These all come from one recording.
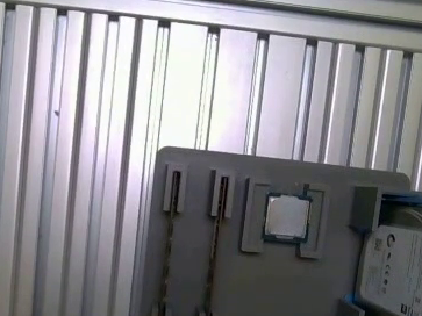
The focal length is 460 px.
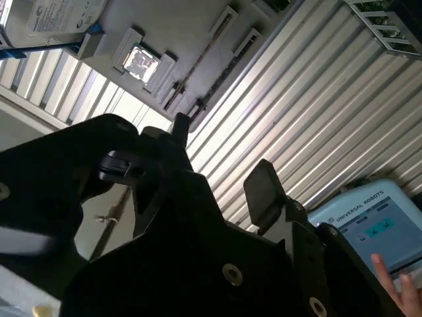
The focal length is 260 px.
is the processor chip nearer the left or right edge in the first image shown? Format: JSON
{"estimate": "right"}

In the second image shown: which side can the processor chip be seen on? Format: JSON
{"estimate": "left"}

